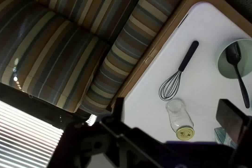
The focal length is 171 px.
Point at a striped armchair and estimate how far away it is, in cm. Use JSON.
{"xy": [60, 53], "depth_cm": 70.7}
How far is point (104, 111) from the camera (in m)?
0.87
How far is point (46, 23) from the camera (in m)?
0.73
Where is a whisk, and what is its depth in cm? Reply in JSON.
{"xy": [171, 81], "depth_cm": 71.7}
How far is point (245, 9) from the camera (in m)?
0.64
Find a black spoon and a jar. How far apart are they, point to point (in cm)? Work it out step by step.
Black spoon: at (240, 80), depth ≈ 62.3 cm
Jar: at (178, 115), depth ≈ 67.4 cm
Offset in the image plane ≈ 25.3 cm
Depth offset = 67.4 - 62.3 = 5.1 cm
Straight-line distance = √(offset in the image plane² + depth offset²) = √(25.3² + 5.1²) = 25.8 cm
